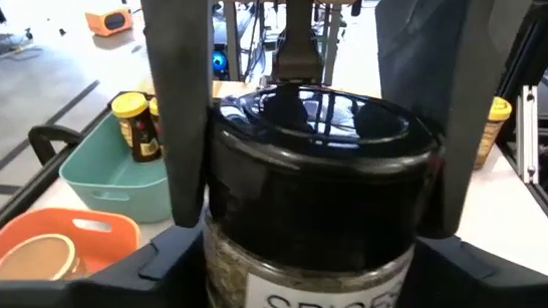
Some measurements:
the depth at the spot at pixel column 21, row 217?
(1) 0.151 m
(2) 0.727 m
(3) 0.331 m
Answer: (3)
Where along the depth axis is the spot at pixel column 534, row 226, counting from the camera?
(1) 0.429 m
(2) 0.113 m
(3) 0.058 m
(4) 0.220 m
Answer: (1)
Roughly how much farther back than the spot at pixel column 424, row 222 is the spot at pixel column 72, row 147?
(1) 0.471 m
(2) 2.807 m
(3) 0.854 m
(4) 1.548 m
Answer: (1)
